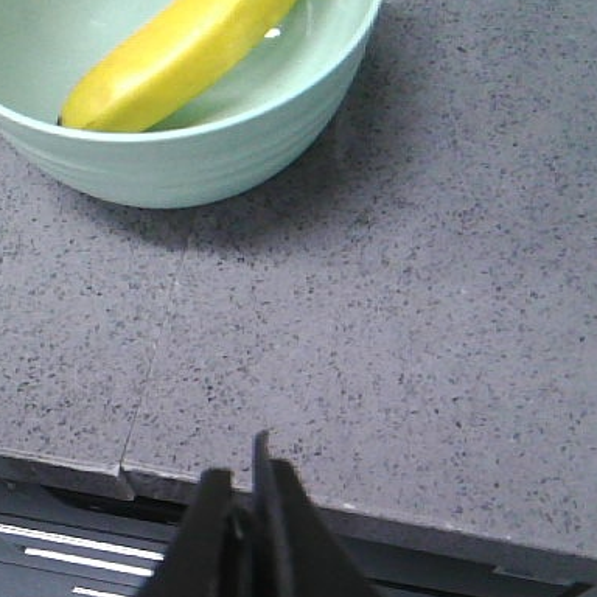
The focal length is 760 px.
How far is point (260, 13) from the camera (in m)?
0.365
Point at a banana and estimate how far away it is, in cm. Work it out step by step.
Position in the image: (193, 41)
Edge pixels: (161, 11), (220, 78)
Apparent span = √((220 − 161)² + (78 − 11)²) = 89 px
Actual span ≈ 4.2 cm
Distance from the camera = focal length × actual span ÷ apparent span = 760 × 4.2 ÷ 89 = 35.9 cm
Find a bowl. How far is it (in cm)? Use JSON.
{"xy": [210, 148], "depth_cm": 29.1}
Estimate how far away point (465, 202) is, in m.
0.374
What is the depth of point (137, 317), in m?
0.355
